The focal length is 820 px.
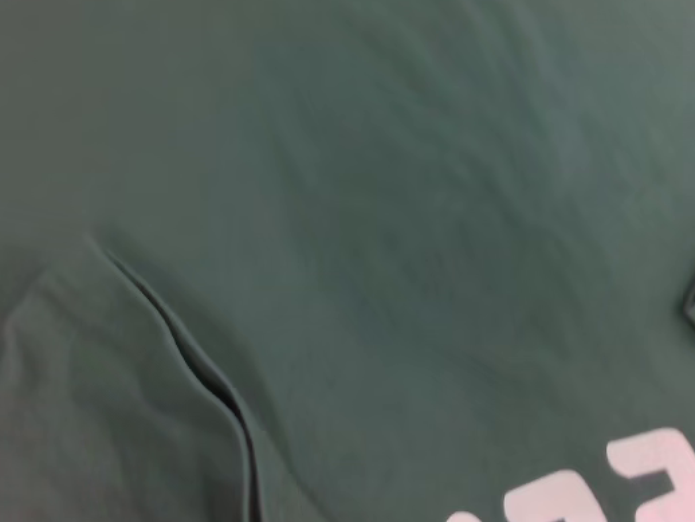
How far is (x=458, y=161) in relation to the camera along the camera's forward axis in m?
0.32

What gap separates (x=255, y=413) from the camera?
9.40 inches

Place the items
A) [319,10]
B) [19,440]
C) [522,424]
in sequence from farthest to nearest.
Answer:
1. [319,10]
2. [522,424]
3. [19,440]

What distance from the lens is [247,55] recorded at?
1.031 feet

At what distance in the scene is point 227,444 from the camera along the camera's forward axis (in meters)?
0.23

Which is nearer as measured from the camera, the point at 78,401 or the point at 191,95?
the point at 78,401

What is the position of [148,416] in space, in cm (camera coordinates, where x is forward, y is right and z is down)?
(22.9, -5.6, 4.4)

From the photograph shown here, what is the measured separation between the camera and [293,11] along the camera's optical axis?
0.33m

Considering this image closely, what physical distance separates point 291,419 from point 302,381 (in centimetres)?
1.3

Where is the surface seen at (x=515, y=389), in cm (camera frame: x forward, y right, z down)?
(26.9, 5.5, 4.2)

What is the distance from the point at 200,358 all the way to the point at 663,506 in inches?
5.93

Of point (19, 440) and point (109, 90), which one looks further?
point (109, 90)

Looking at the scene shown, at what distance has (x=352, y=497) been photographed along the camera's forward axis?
0.772ft

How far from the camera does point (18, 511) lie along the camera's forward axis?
20.9cm

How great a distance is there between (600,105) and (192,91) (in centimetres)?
17.5

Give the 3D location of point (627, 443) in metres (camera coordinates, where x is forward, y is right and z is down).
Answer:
(0.269, 0.090, 0.059)

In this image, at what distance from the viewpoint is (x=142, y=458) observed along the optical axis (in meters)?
0.22

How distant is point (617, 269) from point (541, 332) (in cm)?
4.7

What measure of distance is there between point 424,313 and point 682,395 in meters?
0.09

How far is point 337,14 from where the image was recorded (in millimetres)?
340

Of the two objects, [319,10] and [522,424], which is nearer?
[522,424]

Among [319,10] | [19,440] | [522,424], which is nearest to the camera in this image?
[19,440]

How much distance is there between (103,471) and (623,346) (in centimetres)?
17.8
